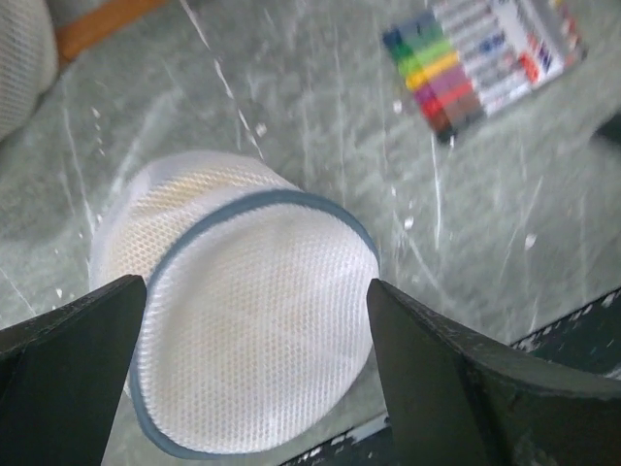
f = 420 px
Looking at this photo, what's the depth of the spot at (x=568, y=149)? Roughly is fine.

37 centimeters

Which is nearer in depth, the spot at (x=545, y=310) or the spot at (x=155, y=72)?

the spot at (x=155, y=72)

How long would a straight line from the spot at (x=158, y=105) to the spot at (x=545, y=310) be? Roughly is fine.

36 centimeters

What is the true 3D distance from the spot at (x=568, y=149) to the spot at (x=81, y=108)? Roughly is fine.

40 centimeters

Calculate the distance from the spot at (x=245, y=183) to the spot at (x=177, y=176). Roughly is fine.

4 centimeters

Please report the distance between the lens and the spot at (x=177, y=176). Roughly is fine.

24 centimeters

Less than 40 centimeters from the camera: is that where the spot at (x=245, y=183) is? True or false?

true

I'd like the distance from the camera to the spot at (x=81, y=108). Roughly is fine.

31 centimeters

